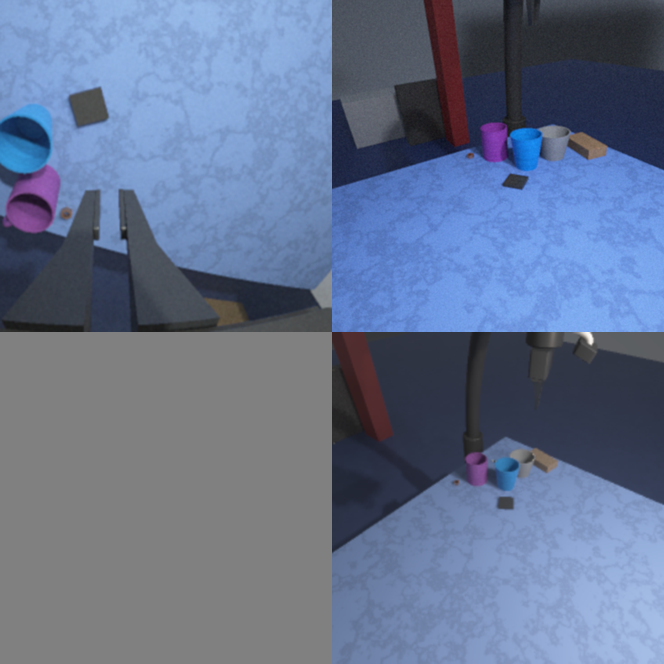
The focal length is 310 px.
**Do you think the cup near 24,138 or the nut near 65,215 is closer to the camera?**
the cup

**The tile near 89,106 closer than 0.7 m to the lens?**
yes

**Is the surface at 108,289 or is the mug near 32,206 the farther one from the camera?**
the surface at 108,289

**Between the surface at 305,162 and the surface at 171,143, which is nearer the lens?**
the surface at 171,143

